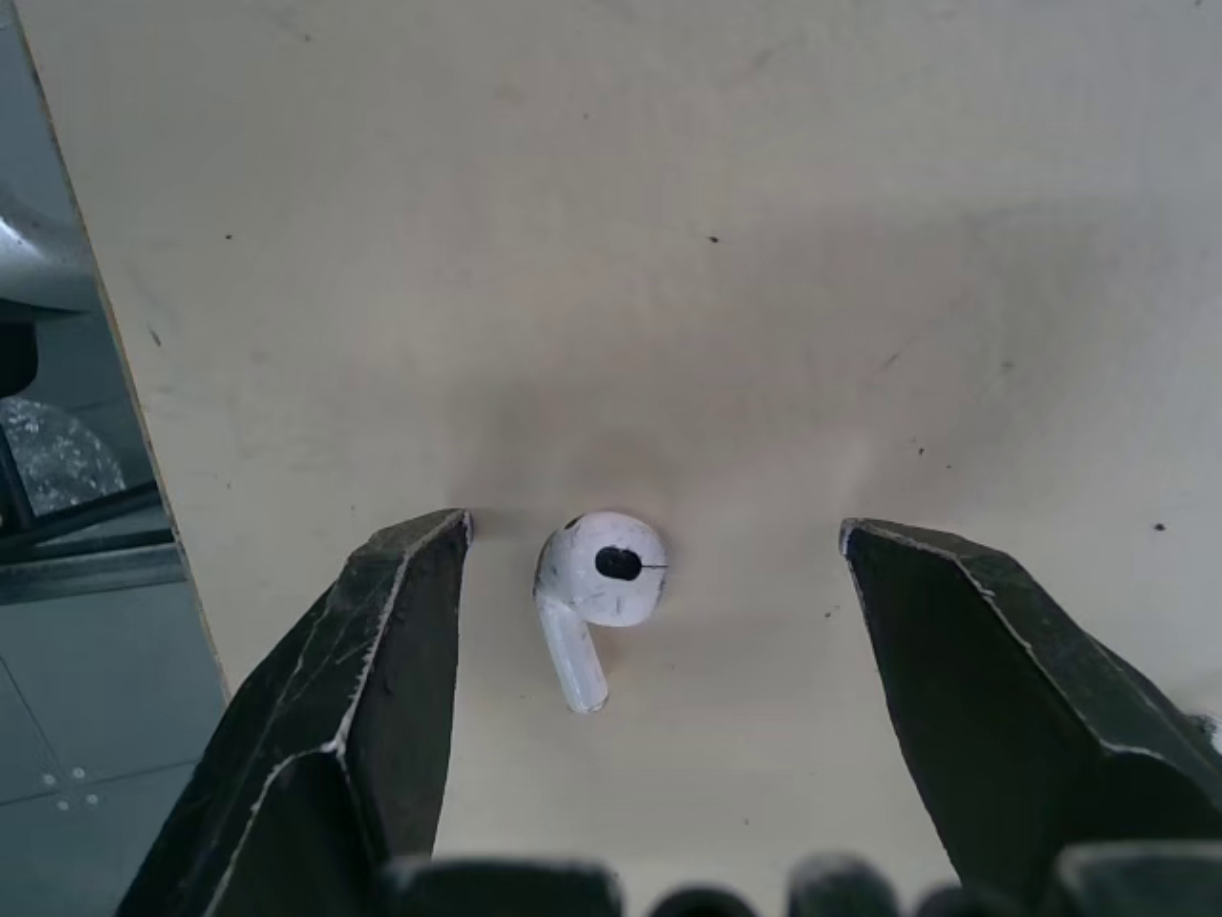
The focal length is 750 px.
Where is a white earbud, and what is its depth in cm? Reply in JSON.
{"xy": [600, 574], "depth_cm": 10.7}
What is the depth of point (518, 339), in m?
0.10
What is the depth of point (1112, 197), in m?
0.09
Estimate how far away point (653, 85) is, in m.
0.09
